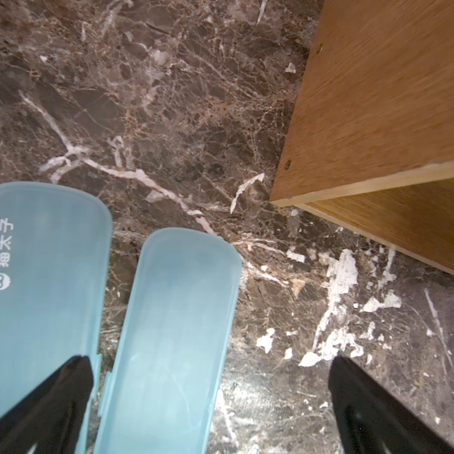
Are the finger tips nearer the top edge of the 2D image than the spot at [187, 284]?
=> no
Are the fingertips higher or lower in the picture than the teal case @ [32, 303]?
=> lower
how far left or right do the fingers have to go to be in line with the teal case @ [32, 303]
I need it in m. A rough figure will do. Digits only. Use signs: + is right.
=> -0.11
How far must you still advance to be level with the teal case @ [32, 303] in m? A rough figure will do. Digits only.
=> 0.05
